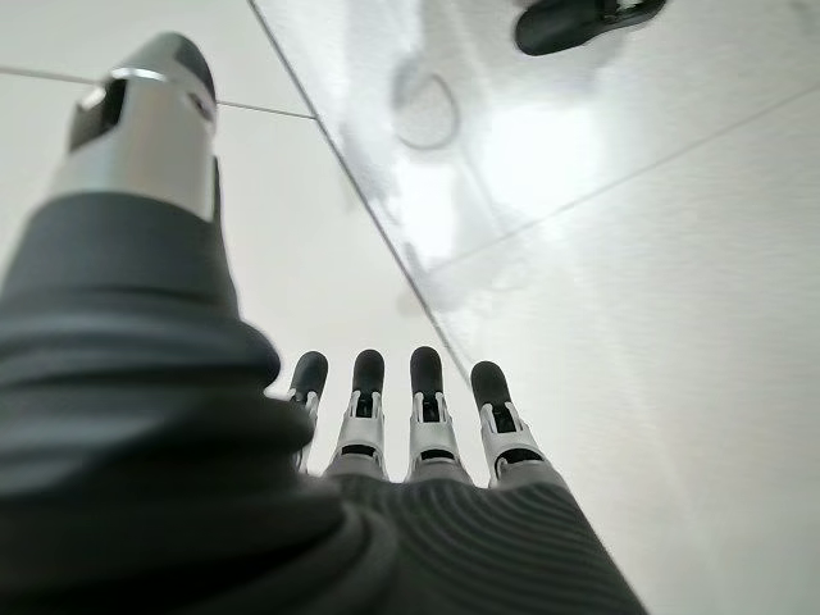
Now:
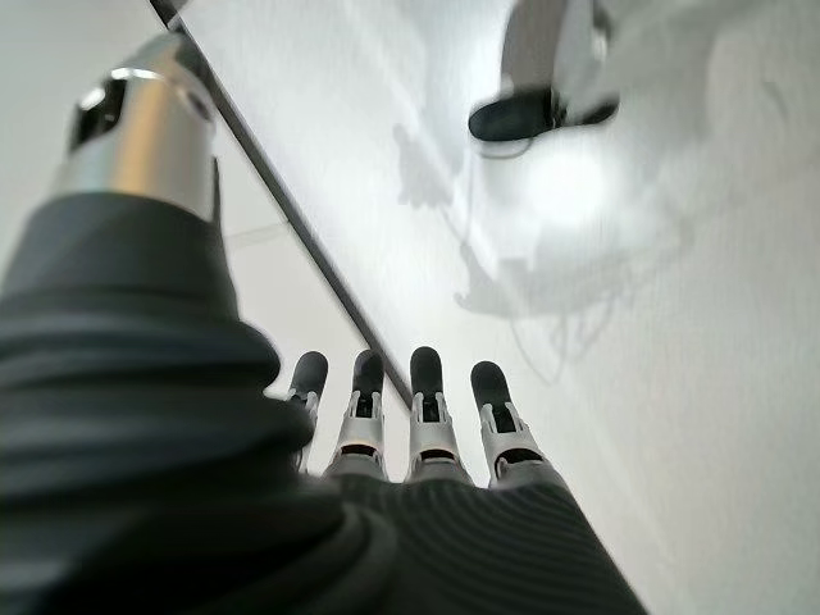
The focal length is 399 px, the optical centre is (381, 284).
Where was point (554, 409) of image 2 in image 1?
[569, 306]
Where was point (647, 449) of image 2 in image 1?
[652, 342]
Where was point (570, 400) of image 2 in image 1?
[586, 297]
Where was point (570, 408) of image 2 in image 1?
[585, 305]
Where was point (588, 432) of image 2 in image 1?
[599, 328]
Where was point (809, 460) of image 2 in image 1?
[794, 348]
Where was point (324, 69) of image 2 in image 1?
out of view
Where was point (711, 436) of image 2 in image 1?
[712, 327]
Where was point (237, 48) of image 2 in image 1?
out of view
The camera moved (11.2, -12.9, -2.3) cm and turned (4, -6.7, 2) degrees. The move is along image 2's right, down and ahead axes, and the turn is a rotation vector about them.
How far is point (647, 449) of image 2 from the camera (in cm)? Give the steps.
In image 1: (652, 342)
Lens distortion: too large to triangulate
Depth ≈ 62.9 cm
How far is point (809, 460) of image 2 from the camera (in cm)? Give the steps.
In image 1: (794, 348)
Lens distortion: too large to triangulate
Depth ≈ 57.4 cm
